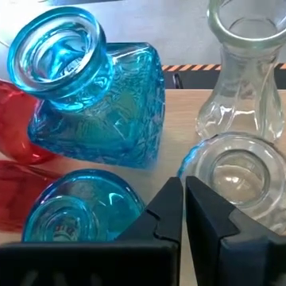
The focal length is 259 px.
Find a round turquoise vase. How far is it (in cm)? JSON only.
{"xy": [78, 210], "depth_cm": 12.0}
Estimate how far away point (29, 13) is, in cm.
188.5
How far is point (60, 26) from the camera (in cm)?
11.8
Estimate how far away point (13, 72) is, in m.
0.111
